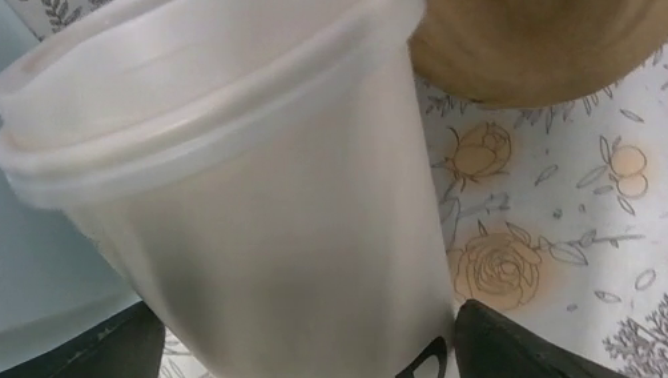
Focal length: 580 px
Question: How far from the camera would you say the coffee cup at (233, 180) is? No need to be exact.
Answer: 4 inches.

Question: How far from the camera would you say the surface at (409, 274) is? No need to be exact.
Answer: 5 inches.

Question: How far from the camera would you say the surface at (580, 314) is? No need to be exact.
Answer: 7 inches.

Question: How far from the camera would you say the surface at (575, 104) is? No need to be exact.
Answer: 7 inches.

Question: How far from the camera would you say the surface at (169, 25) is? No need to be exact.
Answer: 3 inches.

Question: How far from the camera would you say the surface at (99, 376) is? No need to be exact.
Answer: 4 inches.

